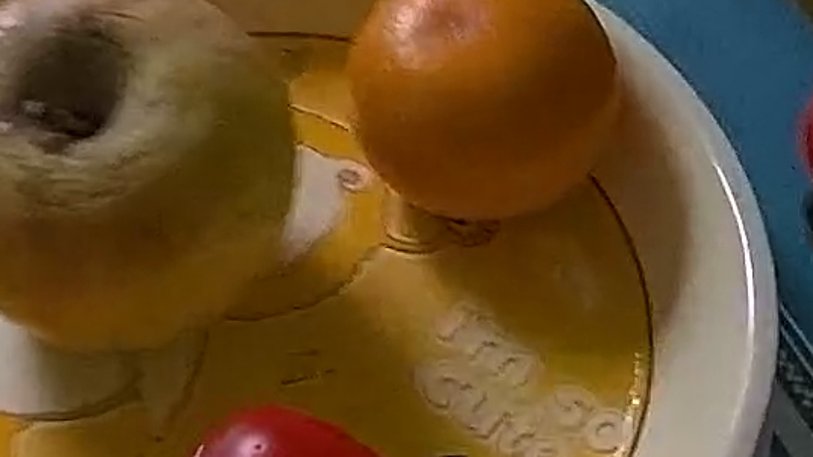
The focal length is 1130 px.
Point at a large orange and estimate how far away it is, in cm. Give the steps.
Position in the image: (479, 68)
Edge pixels: (354, 111), (615, 64)
Size in the image = sqrt((615 - 354)^2 + (111 - 64)^2) = 265 px
True size ≈ 5.6 cm
Depth = focal length * true size / size in the image = 1130 * 5.6 / 265 = 23.9 cm
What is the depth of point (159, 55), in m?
0.201
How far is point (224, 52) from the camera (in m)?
0.205
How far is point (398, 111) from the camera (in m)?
0.231
